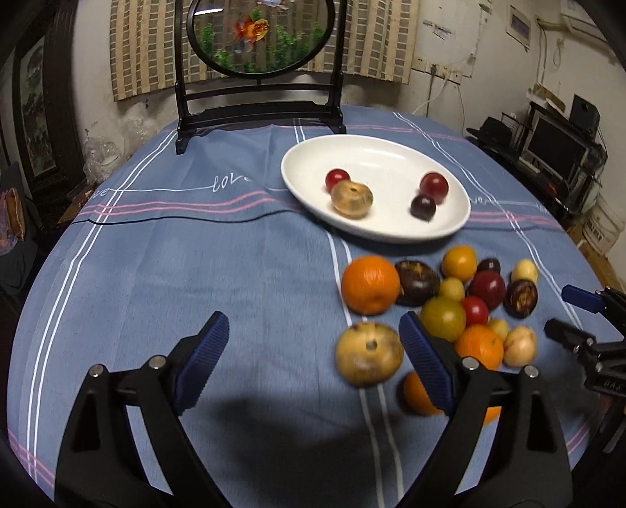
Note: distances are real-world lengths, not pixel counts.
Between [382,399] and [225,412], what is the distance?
106 millimetres

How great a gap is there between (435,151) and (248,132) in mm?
402

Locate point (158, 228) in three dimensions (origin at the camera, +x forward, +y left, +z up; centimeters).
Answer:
(23.2, 17.5, 2.2)

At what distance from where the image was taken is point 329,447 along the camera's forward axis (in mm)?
110

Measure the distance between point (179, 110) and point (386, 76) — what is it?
910mm

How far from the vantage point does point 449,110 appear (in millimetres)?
1043

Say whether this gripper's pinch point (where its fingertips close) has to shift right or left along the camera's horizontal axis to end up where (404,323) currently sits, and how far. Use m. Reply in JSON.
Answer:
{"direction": "right", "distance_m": 0.045}

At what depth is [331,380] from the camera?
0.480ft

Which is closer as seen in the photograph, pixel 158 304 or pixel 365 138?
pixel 158 304

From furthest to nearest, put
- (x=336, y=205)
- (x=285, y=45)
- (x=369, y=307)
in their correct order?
1. (x=285, y=45)
2. (x=336, y=205)
3. (x=369, y=307)

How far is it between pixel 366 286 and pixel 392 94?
121.9 cm

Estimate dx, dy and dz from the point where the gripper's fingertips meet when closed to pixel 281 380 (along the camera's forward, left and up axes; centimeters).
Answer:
(1.2, 2.1, -5.4)

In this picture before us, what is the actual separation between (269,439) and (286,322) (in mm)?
89

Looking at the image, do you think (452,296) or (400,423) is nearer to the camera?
(400,423)

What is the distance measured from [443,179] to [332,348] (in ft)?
0.839

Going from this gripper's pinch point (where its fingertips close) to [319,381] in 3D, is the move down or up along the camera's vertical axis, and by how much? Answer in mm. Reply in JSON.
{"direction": "down", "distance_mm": 56}

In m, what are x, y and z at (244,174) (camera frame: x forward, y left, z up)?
(0.309, 0.093, 0.101)

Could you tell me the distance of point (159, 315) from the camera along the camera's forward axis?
6.51 inches

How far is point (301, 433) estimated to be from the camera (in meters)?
0.117

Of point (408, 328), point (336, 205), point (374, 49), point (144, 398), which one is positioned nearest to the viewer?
point (144, 398)

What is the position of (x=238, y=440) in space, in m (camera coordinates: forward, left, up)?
(0.109, 0.047, -0.121)

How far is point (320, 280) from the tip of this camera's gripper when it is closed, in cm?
7.8

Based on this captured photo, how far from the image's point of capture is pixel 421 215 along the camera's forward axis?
10.37 inches

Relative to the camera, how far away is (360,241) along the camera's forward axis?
238 mm

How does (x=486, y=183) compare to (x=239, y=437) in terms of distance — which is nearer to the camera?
(x=239, y=437)

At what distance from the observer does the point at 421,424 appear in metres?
0.119

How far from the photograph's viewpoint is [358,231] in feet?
0.717
